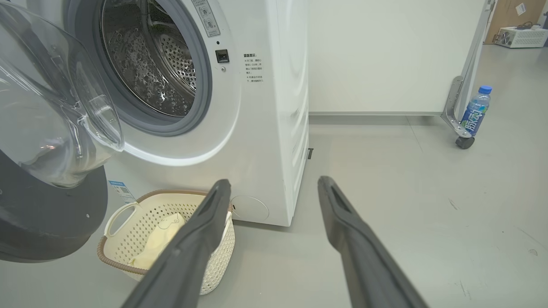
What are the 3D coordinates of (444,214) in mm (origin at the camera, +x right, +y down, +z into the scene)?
(486, 172, 619)

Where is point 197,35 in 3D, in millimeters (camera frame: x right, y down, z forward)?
(-130, -202, 378)

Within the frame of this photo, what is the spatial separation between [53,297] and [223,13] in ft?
2.59

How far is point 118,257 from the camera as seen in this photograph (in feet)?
1.67

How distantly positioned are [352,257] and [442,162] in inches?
36.67

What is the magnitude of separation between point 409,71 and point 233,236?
0.92m

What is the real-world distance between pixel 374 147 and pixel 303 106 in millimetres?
414

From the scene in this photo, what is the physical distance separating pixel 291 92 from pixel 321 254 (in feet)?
1.33

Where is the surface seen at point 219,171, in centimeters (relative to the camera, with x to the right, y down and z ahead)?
(-13.2, 4.2, 54.0)

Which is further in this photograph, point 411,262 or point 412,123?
point 412,123

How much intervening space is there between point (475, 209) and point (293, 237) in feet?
1.75

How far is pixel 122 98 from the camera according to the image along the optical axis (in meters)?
0.54

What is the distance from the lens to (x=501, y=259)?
0.49 metres

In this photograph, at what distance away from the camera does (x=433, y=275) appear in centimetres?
48.8

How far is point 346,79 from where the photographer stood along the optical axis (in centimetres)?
95.8

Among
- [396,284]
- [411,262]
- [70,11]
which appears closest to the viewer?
[396,284]

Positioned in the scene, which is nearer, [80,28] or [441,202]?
[80,28]

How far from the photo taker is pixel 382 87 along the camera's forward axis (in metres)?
0.95

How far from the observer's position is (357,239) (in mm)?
74

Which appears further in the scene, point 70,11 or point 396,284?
point 70,11

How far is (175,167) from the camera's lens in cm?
57.3

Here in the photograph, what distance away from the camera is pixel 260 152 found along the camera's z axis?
0.47 m

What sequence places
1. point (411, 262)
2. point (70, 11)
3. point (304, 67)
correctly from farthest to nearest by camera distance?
point (304, 67), point (411, 262), point (70, 11)
